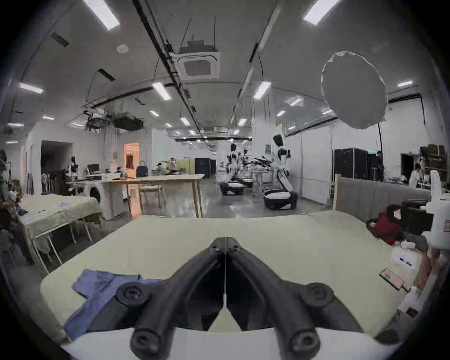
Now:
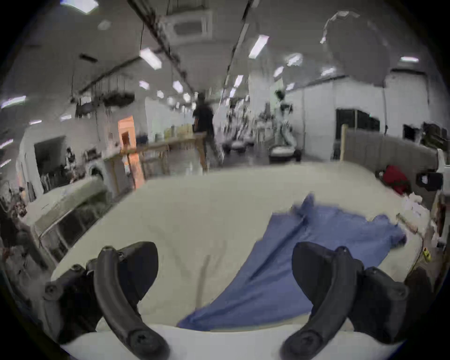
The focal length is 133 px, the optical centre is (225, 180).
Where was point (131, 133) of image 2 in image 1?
[135, 158]
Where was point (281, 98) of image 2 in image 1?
[279, 144]
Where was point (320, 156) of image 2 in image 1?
[317, 199]
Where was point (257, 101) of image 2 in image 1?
[258, 142]
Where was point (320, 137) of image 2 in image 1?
[317, 180]
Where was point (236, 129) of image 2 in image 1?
[236, 170]
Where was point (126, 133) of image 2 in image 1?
[130, 156]
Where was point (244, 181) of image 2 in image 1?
[229, 233]
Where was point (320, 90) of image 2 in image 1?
[318, 132]
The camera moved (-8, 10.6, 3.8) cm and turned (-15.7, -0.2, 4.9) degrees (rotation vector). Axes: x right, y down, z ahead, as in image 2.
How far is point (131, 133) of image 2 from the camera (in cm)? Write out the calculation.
Same point in image 1: (135, 158)
Lens distortion: too large to triangulate
Estimated depth ≈ 563.5 cm
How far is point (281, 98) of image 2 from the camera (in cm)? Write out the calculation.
Same point in image 1: (279, 144)
Lens distortion: too large to triangulate
Estimated depth ≈ 216.5 cm
